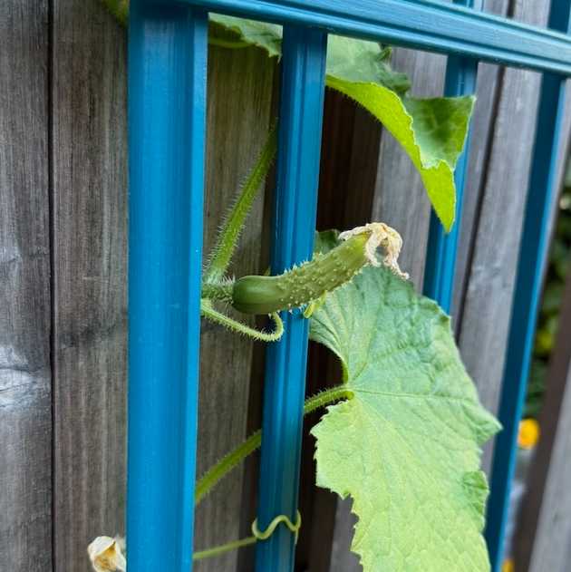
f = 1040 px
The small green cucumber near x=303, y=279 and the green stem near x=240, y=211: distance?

Roughly 55 millimeters in a straight line.

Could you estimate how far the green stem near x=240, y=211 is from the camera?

The depth is 478 millimeters.

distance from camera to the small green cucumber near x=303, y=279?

About 442 millimeters from the camera.

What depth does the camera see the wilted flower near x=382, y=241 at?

The depth is 429 millimeters.

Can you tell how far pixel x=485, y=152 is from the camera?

680 millimeters or so.

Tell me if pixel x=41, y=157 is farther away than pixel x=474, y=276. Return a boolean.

false

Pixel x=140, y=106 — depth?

Approximately 404 millimeters.

